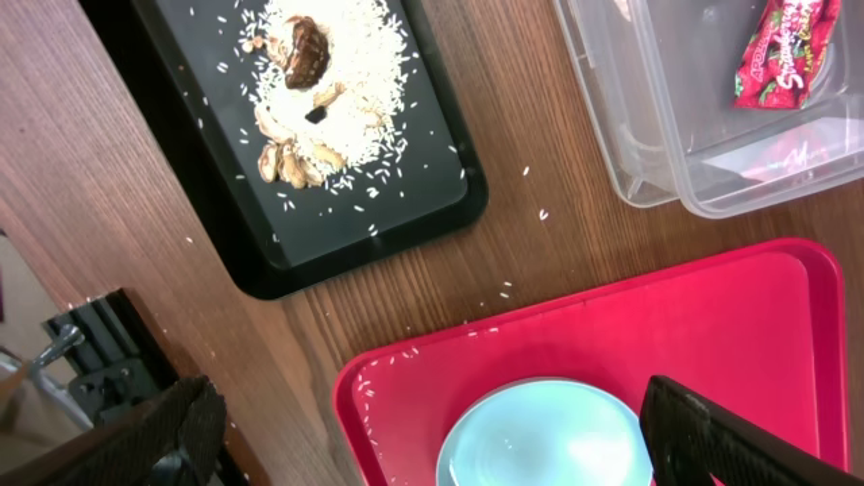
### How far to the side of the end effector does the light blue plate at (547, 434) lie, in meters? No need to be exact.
About 0.10 m to the right.

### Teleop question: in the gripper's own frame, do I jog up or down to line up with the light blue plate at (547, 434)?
Go down.

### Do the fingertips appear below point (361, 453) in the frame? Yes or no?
No.

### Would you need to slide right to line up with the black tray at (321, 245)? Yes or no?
no

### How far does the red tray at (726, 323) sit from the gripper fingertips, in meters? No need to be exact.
Close to 0.35 m.

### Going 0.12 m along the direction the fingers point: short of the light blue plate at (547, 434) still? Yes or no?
yes

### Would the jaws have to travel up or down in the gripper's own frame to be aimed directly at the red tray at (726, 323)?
Shift down.

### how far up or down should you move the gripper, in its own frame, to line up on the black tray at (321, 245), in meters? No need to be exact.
Move the gripper 0.08 m down.

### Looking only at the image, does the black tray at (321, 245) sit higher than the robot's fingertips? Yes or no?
Yes.

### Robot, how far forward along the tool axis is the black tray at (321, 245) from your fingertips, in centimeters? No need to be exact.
It's 23 cm.

